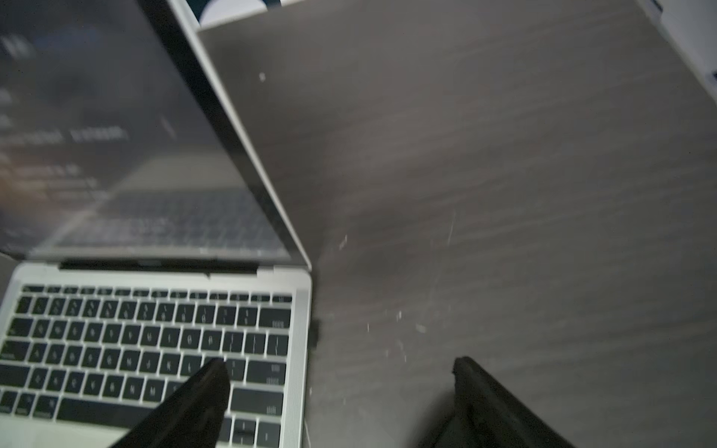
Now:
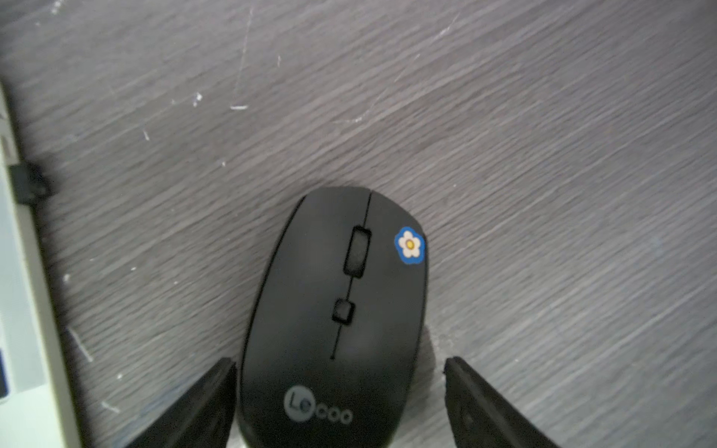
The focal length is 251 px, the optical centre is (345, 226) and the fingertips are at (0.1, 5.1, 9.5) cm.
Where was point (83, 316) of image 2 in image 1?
[313, 418]
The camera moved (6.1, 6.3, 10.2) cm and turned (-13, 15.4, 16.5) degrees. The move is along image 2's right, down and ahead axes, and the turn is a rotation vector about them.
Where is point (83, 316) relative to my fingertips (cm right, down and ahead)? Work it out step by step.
In image 1: (313, 418)
Lens distortion: small
Corrected for the turn = (313, 418) rotated by (13, -15.4, -16.5) degrees = (295, 356)
Shift in x = 295 − 83 = 212 px
Pixels from centre = 295 − 345 = -50 px
Depth = (focal length × move right − pixels from centre × move ahead) / shift = (251 × 6.1 − (-50) × 10.2) / 212 = (1531.1 − (-510)) / 212 = 2041.1 / 212 = 9.6 cm
Right of the camera ≈ -10.0 cm
Down from the camera ≈ 3.2 cm
Offset = (right, down, depth) − fingertips = (-10.0, 3.2, 9.6) − (0.1, 5.1, 9.5) = (-10.1, -1.9, 0.1) cm
Between the fingers? no
